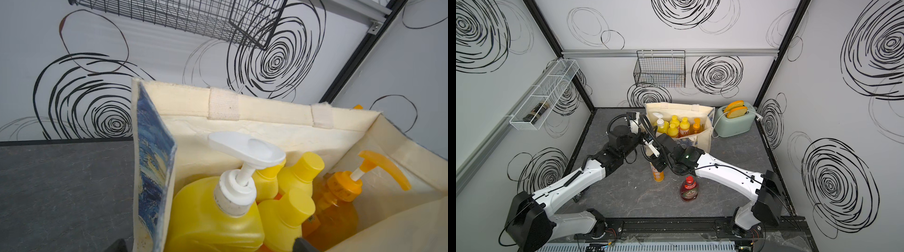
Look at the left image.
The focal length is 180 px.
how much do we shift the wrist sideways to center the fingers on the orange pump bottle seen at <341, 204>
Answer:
Right 0.182 m.
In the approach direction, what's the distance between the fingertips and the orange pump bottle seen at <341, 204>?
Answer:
About 0.121 m.
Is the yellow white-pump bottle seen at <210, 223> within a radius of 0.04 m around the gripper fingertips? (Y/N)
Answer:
N.
